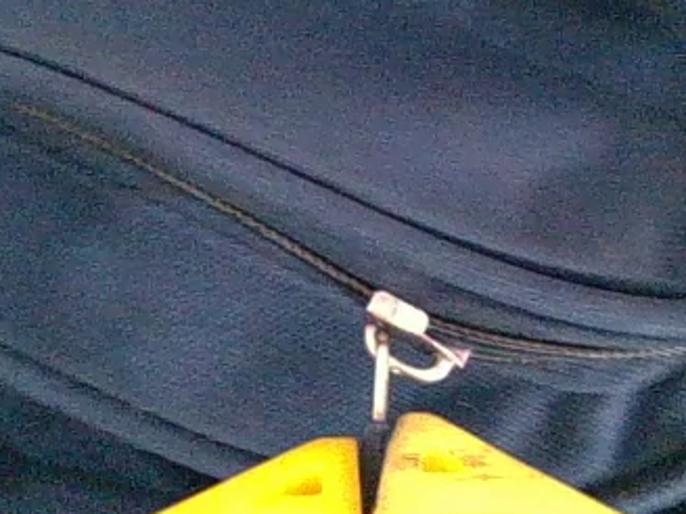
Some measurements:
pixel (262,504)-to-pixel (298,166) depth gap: 1.4 inches
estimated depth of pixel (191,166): 4.5 inches
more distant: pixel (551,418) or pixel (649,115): pixel (551,418)
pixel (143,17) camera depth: 4.4 inches
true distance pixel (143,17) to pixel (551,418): 3.4 inches
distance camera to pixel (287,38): 4.4 inches
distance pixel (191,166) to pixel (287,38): 0.9 inches
